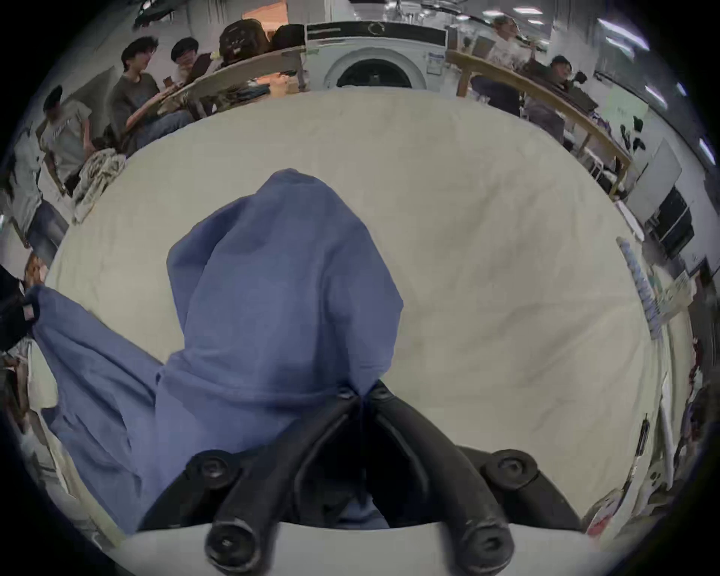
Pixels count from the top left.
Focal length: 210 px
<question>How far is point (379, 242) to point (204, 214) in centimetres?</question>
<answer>17.3</answer>
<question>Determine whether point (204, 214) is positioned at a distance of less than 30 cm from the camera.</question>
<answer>Yes.</answer>
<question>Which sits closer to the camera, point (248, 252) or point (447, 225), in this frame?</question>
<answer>point (248, 252)</answer>
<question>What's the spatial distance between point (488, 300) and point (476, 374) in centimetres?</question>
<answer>5.2</answer>
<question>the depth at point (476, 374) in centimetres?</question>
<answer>10.9</answer>
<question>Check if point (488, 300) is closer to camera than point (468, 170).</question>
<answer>Yes.</answer>
